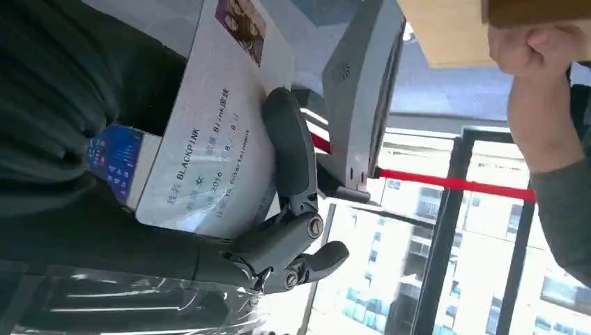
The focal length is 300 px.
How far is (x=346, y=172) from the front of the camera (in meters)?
1.20

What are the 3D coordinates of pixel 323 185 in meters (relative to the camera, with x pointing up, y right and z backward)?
(-0.058, 0.103, -1.129)

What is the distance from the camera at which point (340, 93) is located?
1275 mm

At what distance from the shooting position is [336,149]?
1238 millimetres

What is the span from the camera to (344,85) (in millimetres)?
1272

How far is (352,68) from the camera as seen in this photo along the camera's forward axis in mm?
1265

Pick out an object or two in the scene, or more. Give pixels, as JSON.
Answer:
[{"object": "printed card", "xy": [210, 133]}]

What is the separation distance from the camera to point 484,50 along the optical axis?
1.484 feet

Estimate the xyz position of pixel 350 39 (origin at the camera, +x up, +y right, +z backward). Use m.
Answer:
(0.564, 0.237, -1.300)

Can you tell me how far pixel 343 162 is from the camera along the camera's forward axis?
1209 mm

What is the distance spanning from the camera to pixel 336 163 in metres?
1.22
